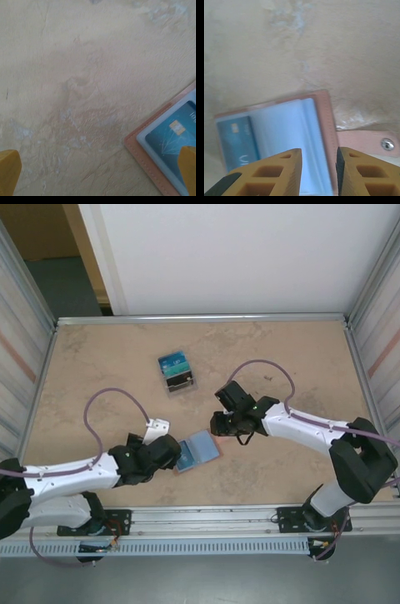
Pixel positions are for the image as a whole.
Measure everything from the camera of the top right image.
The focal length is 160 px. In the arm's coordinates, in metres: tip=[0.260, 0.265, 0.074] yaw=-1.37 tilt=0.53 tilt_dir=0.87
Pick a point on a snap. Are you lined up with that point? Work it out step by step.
Snap: pixel (387, 143)
Going straight down, the gripper lands at: (343, 129)
Gap right in the image ≈ 0.039 m
Gap up in the image ≈ -0.011 m
Image right, in the arm's axes = (cos(yaw), sin(yaw)) = (cos(-1.37), sin(-1.37)) = (0.199, -0.980)
Image up, in the arm's axes = (-sin(yaw), cos(yaw)) = (0.980, 0.199)
Move = gap right · image right + gap up · image up = 0.039 · (0.199, -0.980) + (-0.011) · (0.980, 0.199) = (-0.003, -0.040) m
New position = tip + move = (0.260, 0.265) + (-0.003, -0.040) = (0.257, 0.225) m
Length of the move = √((-0.003)² + (-0.040)²) = 0.040 m
Lined up (within 0.02 m)? 0.040 ≥ 0.02, so no
